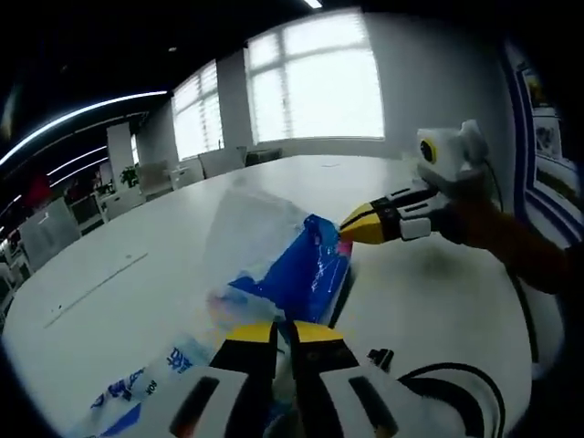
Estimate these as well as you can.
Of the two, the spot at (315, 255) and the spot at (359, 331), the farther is the spot at (315, 255).
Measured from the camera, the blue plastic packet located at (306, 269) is 15.6 centimeters away.
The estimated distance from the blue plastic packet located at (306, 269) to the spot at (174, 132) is 483.7 centimeters.
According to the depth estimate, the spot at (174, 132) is 347.4 centimeters from the camera.
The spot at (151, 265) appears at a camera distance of 25.3 centimeters.
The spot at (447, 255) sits 20.1 centimeters from the camera.
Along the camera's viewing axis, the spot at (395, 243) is 24.9 centimeters out.
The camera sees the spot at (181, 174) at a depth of 266.9 centimeters.
